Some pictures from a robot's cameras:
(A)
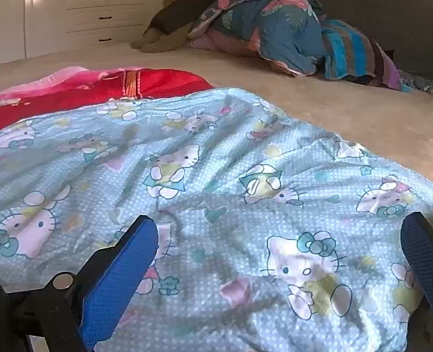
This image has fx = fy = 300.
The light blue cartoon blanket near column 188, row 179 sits 43.3 cm from the camera.
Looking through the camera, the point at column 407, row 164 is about 51.7 cm away.
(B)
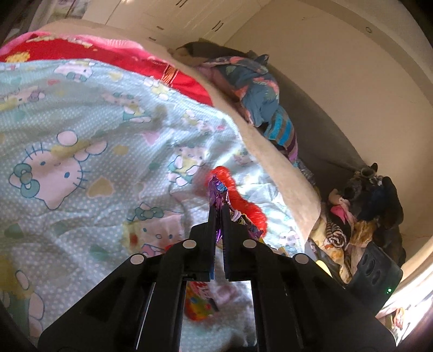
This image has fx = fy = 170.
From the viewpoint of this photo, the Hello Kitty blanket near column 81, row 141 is 16.7 cm away.
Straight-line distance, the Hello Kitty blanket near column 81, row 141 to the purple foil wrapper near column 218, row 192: 19.6 cm.
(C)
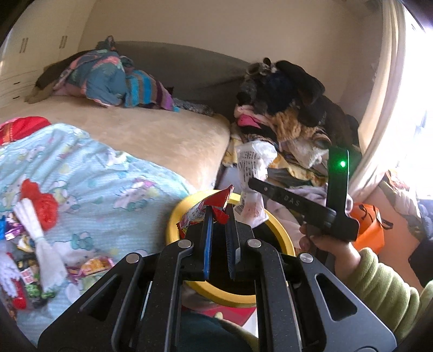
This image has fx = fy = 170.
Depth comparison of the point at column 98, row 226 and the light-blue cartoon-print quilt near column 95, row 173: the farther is the light-blue cartoon-print quilt near column 95, row 173.
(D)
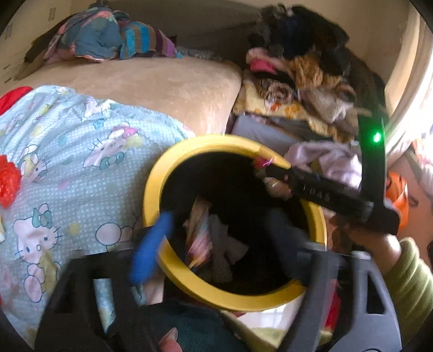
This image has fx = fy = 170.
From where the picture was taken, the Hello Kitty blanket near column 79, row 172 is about 18.8 cm away.
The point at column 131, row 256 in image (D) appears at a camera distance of 6.8 cm.
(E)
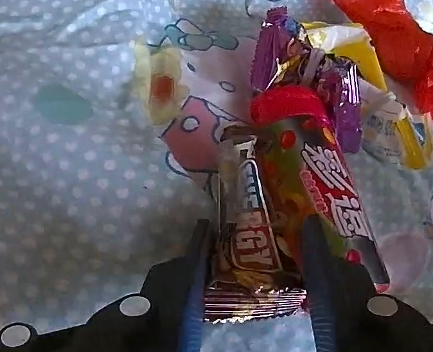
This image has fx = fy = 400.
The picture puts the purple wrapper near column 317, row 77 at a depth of 17.0 cm.
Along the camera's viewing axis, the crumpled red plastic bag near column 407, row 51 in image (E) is 21.9 cm out.
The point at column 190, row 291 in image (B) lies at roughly 13.3 cm from the camera.
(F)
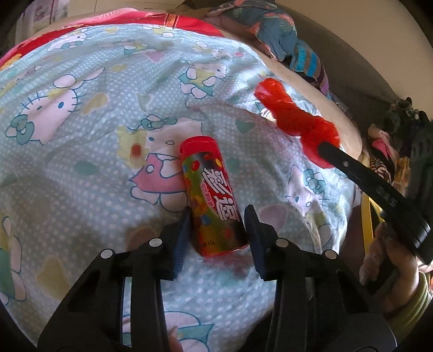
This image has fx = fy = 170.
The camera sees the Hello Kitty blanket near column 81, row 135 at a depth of 10.8 cm.
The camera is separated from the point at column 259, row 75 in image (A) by 111.2 cm.
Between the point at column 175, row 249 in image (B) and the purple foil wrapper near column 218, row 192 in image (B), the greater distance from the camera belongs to the purple foil wrapper near column 218, row 192 in image (B).
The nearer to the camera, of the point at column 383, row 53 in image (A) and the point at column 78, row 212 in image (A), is the point at column 78, row 212 in image (A).
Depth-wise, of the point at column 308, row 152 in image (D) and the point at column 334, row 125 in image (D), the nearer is the point at column 308, row 152 in image (D).
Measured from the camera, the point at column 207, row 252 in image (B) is 7.7 cm away.
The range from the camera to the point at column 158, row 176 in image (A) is 42.0 cm.
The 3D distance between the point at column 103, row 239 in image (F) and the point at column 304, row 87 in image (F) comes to 90.3 cm.
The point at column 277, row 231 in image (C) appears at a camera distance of 35.6 cm.
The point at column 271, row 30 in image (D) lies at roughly 63.9 cm from the camera.
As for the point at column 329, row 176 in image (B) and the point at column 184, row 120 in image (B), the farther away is the point at column 329, row 176 in image (B).
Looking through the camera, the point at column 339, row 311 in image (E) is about 7.8 cm away.
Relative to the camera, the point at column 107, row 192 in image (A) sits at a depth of 37.2 cm.
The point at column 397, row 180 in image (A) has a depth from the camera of 41.5 cm.
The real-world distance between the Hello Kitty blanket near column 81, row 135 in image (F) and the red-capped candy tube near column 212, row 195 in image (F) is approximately 12.4 cm.
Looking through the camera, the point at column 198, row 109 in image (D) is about 44.0 cm away.
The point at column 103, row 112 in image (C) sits 74.5 cm from the camera.
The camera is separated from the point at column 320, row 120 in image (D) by 79.4 cm.
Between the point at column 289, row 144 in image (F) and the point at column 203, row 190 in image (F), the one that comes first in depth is the point at column 203, row 190 in image (F).
